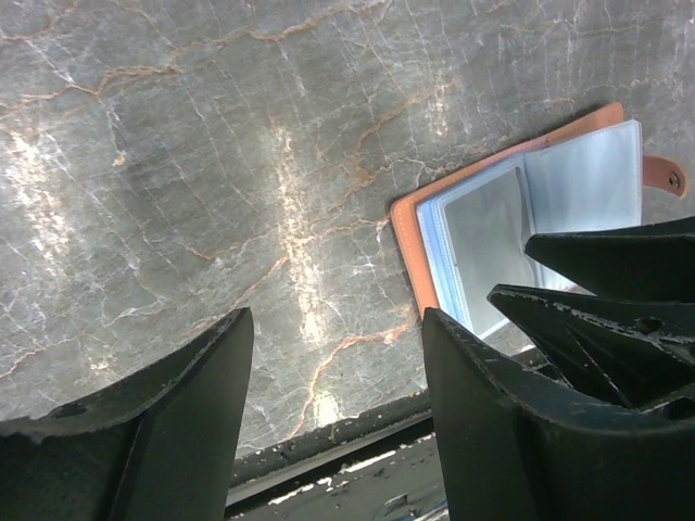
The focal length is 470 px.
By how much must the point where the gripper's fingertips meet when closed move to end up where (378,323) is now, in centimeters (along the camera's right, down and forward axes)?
(2.0, 1.6, 10.8)

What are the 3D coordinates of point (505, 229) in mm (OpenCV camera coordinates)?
(89, -17, 265)

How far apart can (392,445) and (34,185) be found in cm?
23.5

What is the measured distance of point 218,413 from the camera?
105 millimetres

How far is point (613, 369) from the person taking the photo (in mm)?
203

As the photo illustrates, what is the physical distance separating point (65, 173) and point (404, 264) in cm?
16.2

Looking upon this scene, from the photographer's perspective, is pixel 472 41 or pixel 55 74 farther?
pixel 472 41

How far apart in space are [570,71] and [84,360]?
0.29m

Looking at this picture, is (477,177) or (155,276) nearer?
(155,276)

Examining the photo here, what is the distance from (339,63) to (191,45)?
0.06m

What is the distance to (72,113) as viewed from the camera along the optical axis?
0.569ft

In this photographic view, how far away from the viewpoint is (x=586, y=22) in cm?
25.6

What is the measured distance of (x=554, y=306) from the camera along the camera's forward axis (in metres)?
0.21

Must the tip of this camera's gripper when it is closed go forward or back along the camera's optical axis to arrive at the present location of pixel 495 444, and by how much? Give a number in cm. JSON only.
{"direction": "back", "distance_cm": 6.9}

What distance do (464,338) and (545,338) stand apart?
0.435 ft

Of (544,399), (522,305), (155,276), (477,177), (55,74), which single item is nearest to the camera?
(544,399)

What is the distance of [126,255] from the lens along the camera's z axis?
0.20m

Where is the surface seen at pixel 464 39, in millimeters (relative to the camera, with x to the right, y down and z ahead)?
(57, -108, 230)

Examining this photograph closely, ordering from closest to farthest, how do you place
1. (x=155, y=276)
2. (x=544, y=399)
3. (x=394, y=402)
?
(x=544, y=399)
(x=155, y=276)
(x=394, y=402)

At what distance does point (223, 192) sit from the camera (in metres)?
0.20

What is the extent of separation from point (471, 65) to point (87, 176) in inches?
7.24

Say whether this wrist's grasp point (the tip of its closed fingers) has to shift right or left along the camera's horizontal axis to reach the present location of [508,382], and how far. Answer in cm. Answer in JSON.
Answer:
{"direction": "right", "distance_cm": 3.3}

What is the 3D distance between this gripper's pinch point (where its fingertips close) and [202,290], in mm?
89

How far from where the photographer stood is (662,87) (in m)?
0.29

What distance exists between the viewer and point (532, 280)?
292 millimetres

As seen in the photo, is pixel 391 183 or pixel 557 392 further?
pixel 391 183

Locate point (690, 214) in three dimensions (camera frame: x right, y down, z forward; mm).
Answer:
(250, -34, 343)
